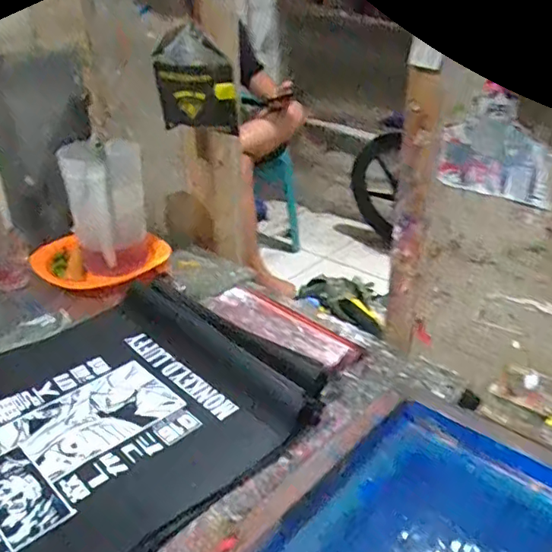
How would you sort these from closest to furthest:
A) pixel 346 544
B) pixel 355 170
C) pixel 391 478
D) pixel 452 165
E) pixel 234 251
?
pixel 346 544
pixel 391 478
pixel 452 165
pixel 234 251
pixel 355 170

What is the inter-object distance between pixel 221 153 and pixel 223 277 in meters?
0.26

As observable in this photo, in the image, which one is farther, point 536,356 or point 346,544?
point 536,356

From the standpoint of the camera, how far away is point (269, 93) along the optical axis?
2.05 meters

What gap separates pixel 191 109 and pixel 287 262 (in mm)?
1528

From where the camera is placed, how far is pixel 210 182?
1117mm

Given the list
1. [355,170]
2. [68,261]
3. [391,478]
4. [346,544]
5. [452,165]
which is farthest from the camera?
[355,170]

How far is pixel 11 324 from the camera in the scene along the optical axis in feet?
3.19

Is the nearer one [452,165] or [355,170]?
[452,165]

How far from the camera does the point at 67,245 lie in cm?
102.9

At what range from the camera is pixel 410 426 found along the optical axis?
0.64 metres

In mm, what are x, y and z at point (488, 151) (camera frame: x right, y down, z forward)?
(265, -155, 700)

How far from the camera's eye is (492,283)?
76.8 centimetres

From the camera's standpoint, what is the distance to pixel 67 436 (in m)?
0.65

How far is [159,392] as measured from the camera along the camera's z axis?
2.351 ft

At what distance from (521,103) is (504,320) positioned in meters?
0.29

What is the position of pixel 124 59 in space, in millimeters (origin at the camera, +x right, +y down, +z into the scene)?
(-314, -448, 1160)

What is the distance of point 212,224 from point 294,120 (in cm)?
116.9

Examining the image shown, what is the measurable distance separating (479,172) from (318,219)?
1.97m

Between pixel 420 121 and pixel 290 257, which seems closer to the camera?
pixel 420 121

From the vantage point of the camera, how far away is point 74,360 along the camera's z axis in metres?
0.82

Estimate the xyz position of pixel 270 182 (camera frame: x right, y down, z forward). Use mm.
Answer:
(-26, -430, 2564)

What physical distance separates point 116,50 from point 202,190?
13.18 inches
